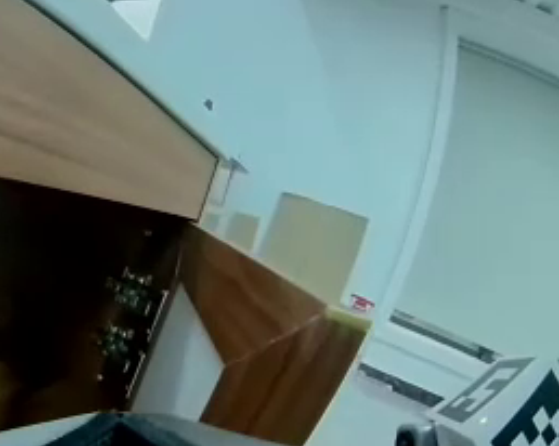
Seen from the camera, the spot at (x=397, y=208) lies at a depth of 2366 mm.
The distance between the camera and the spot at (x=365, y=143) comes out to 2397 mm.
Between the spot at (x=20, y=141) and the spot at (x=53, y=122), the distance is 21 mm.
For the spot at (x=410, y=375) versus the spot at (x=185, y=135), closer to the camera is the spot at (x=185, y=135).
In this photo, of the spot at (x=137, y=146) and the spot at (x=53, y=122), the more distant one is the spot at (x=137, y=146).
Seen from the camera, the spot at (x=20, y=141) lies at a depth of 104 mm.
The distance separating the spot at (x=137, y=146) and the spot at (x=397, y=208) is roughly 2337 mm.
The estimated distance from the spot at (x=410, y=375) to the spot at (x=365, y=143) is 1571 mm.
